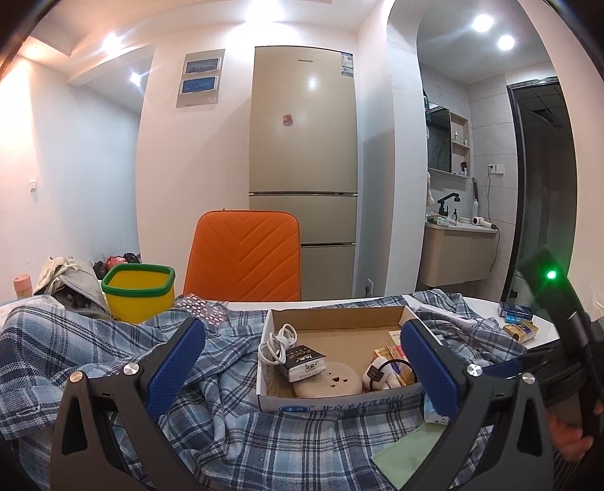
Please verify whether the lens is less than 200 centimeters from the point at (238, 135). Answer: Yep
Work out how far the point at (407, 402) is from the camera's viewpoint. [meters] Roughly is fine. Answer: 0.20 meters
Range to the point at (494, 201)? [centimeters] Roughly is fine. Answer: 147 centimeters
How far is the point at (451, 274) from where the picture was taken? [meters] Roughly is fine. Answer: 1.38 meters
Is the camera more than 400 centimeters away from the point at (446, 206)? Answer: Nope
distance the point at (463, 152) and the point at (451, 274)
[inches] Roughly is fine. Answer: 46 inches
